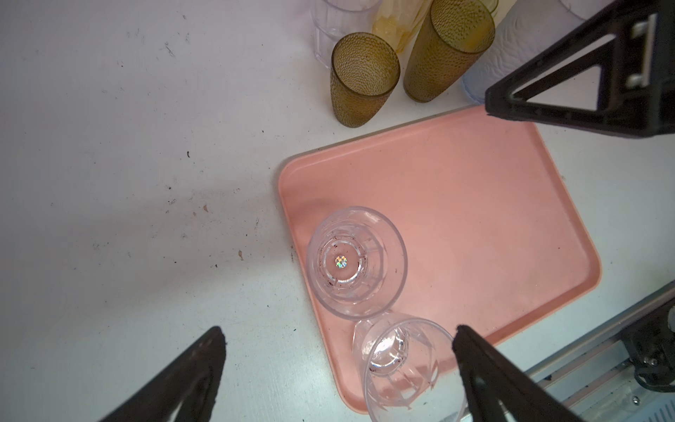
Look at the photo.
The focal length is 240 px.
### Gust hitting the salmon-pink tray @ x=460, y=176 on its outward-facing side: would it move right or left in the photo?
left

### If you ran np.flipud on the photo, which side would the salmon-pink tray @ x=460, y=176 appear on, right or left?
right

